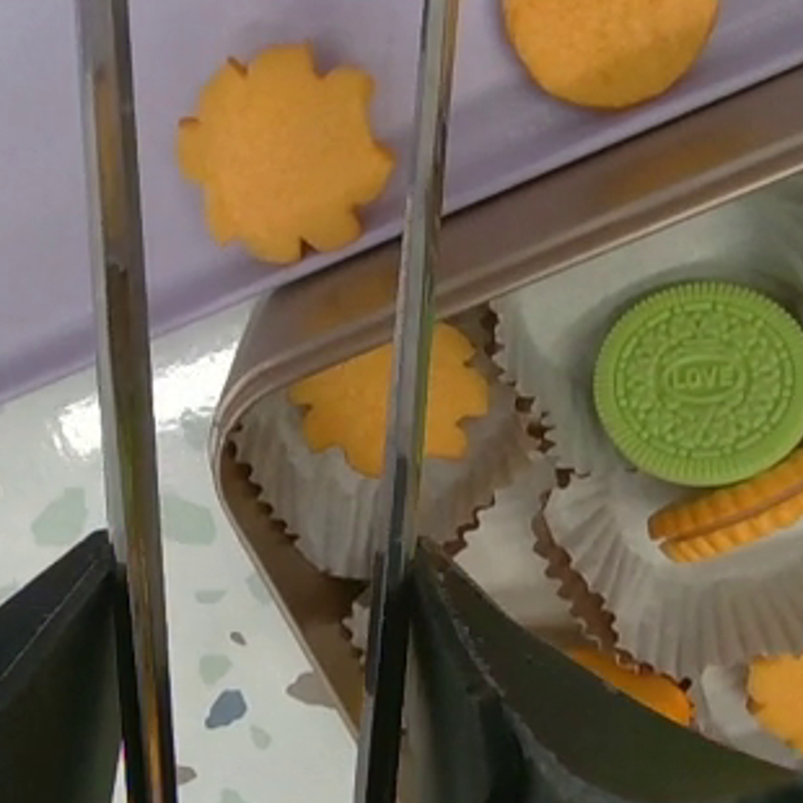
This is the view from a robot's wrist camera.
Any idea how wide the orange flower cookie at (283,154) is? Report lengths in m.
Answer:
0.037m
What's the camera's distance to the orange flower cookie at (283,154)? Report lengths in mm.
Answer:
202mm
